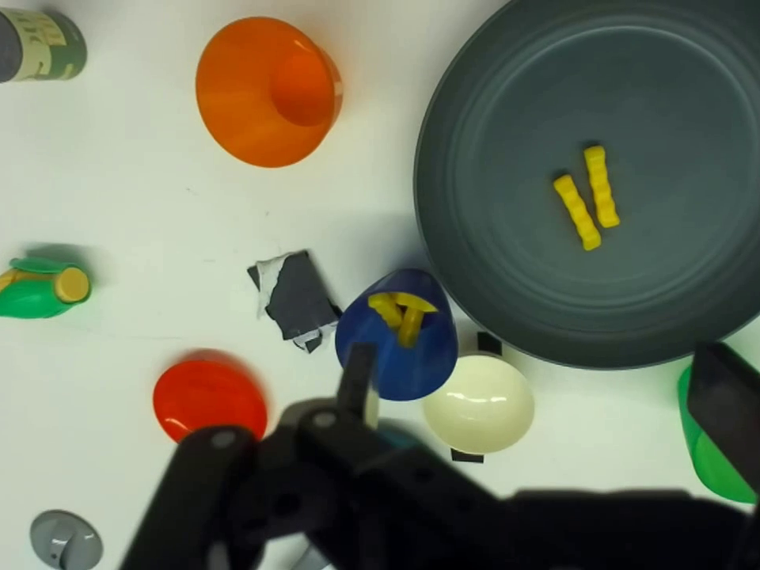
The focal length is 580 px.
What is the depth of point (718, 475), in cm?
36.7
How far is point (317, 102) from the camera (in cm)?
38.7
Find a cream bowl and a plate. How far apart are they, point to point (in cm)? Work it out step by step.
Cream bowl: pixel (481, 411), depth ≈ 43.5 cm
Plate: pixel (685, 158), depth ≈ 36.7 cm
Gap across the image ≈ 21.3 cm
Depth gap = 43.5 − 36.7 = 6.8 cm
Distance = √(gap across the image² + depth gap²) = √(21.3² + 6.8²) = 22.4 cm
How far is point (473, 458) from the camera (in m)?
0.469
